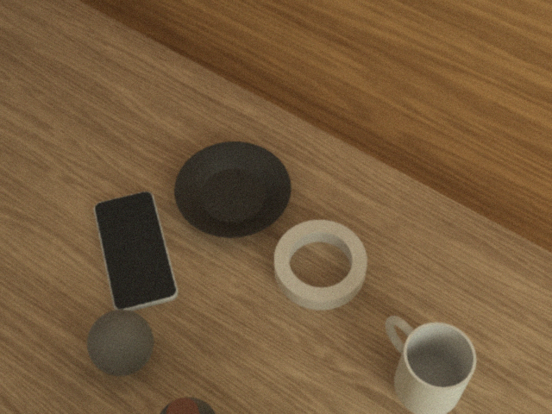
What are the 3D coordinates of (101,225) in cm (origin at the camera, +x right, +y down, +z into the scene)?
(-21.8, 2.3, 101.4)

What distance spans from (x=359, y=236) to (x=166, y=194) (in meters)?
0.253

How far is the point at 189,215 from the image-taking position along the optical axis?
1011mm

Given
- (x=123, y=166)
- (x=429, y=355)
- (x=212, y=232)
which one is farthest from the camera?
(x=123, y=166)

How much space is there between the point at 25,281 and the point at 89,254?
0.081 m

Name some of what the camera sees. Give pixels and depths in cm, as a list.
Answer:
- plate (232, 189): 104.9 cm
- ball (120, 342): 86.3 cm
- phone (134, 252): 99.3 cm

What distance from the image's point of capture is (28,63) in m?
1.174

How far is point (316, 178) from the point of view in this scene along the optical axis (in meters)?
1.063

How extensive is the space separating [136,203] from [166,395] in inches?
10.10

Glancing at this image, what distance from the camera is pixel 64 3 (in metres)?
1.241

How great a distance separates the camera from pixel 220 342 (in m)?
0.937

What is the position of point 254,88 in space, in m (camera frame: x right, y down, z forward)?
(-0.035, -0.199, 1.361)

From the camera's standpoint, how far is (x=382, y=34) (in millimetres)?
1084

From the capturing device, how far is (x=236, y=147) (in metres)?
1.068

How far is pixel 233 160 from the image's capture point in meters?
1.067

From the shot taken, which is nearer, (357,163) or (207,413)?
(207,413)

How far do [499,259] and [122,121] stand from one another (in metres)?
0.533

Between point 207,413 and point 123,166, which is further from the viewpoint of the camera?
point 123,166
